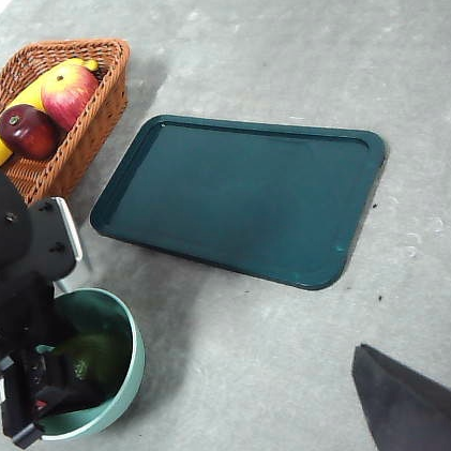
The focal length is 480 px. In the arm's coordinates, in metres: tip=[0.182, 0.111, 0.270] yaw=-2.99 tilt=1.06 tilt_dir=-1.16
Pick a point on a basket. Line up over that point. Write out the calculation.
Basket: pixel (40, 179)
Going straight down, the gripper lands: below the image
Gap right in the image ≈ -0.223 m
Gap up in the image ≈ 0.294 m
Image right, in the arm's axes = (cos(yaw), sin(yaw)) = (cos(-2.99), sin(-2.99)) = (-0.989, -0.151)
Image up, in the arm's axes = (-sin(yaw), cos(yaw)) = (0.151, -0.989)
Move = gap right × image right + gap up × image up = -0.223 × (-0.989, -0.151) + 0.294 × (0.151, -0.989) = (0.265, -0.257) m
Target = tip + move = (0.182, 0.111) + (0.265, -0.257) = (0.447, -0.146) m
Length of the move = √(0.265² + (-0.257)²) = 0.369 m
Lined up to begin with (within 0.02 m)? 0.369 ≥ 0.02, so no
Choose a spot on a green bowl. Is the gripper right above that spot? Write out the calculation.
Green bowl: pixel (89, 307)
Going straight down, the gripper lands: below the image
Gap right in the image ≈ -0.160 m
Gap up in the image ≈ 0.145 m
Image right, in the arm's axes = (cos(yaw), sin(yaw)) = (cos(-2.99), sin(-2.99)) = (-0.989, -0.151)
Image up, in the arm's axes = (-sin(yaw), cos(yaw)) = (0.151, -0.989)
Move = gap right × image right + gap up × image up = -0.160 × (-0.989, -0.151) + 0.145 × (0.151, -0.989) = (0.180, -0.119) m
Target = tip + move = (0.182, 0.111) + (0.180, -0.119) = (0.362, -0.008) m
Length of the move = √(0.180² + (-0.119)²) = 0.216 m
Lined up (within 0.02 m)? 0.216 ≥ 0.02, so no
